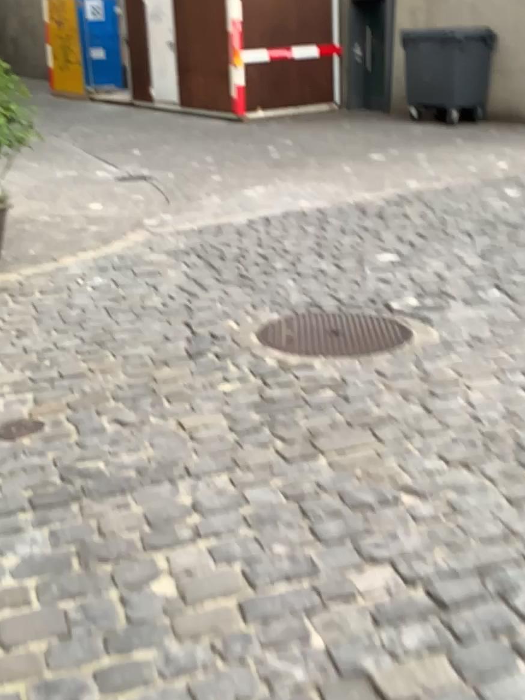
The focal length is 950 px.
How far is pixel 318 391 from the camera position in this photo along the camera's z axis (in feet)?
12.3

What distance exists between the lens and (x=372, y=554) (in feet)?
8.54

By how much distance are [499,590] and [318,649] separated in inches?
20.1

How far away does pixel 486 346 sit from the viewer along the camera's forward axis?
422 cm

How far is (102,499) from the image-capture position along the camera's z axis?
9.66 ft

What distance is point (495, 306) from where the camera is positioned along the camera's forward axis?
4786 millimetres

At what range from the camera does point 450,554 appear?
2.59m

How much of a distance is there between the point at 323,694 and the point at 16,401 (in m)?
2.09

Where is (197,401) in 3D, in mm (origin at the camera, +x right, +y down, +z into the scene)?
(-254, 196, 3705)

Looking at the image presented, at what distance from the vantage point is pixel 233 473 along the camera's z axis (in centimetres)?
309

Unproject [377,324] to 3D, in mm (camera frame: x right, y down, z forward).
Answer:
(549, -124, 4513)

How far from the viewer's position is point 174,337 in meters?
4.48

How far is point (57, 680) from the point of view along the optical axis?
216cm

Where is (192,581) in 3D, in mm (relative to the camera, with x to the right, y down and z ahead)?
(-181, 599, 2510)
